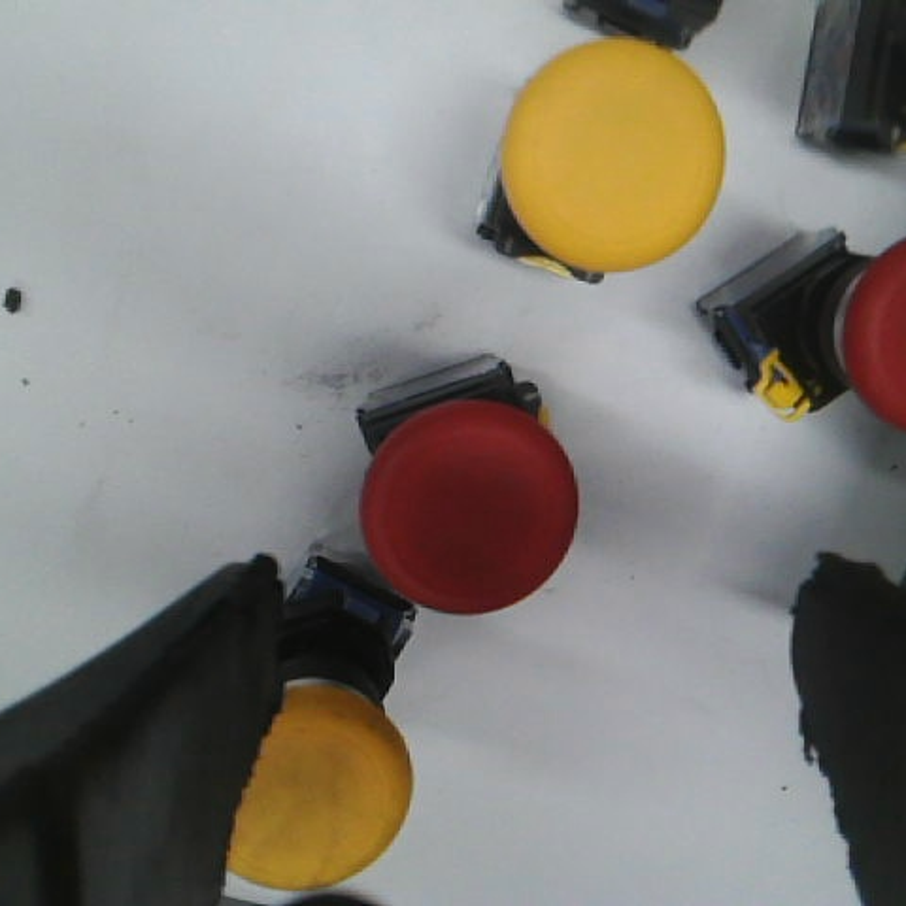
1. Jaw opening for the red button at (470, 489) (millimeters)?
38 mm
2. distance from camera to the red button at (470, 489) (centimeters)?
15.9 cm
